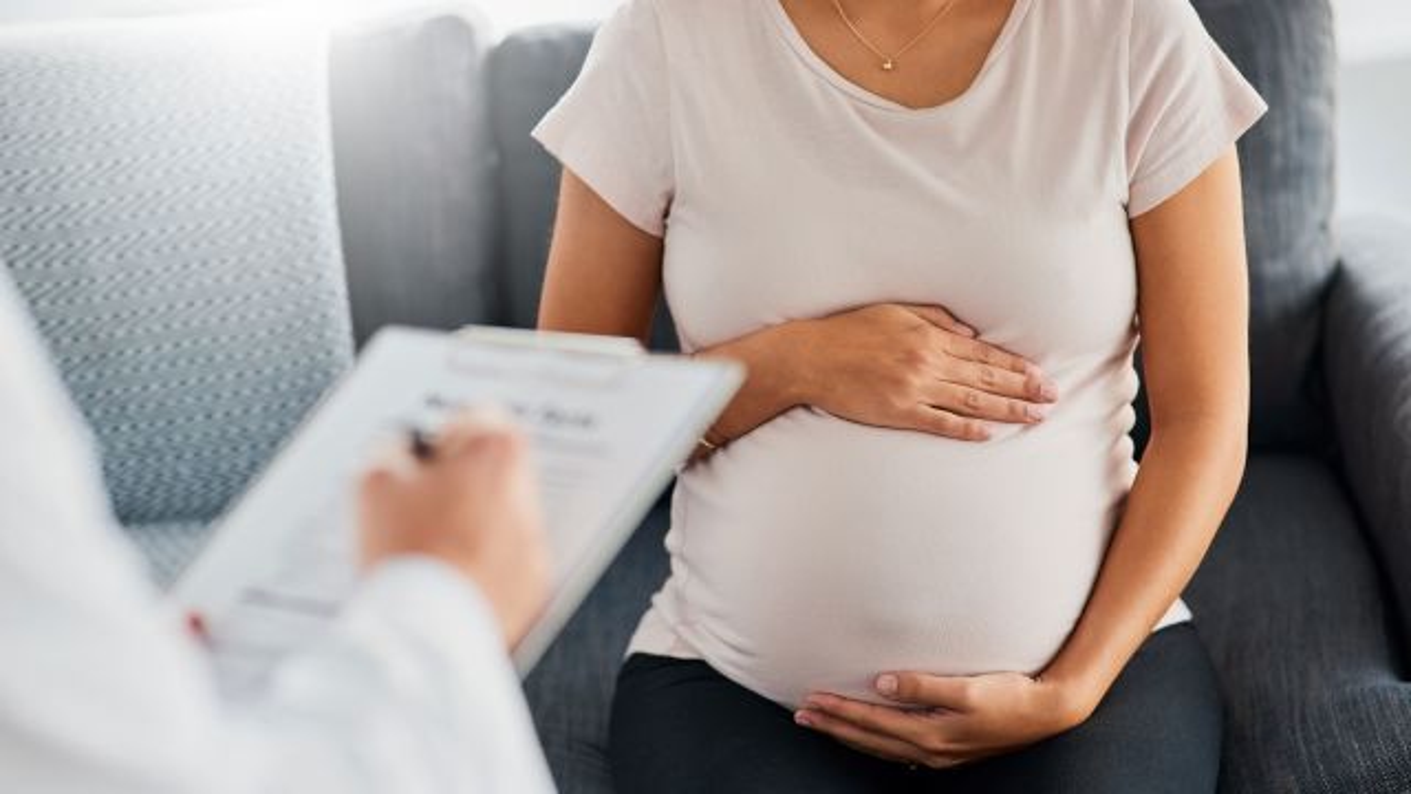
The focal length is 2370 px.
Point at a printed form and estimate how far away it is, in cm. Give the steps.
Position in the image: (426, 382)
Edges: (170, 594), (730, 365)
Span in pixels = √((730 − 170)² + (594 − 365)²) = 605 px
True span ≈ 27.0 cm
Depth = focal length × true span / span in pixels = 2370 × 27.0 / 605 = 105.8 cm
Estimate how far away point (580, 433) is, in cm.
105.6
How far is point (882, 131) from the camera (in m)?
1.366
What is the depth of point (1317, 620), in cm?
149.6
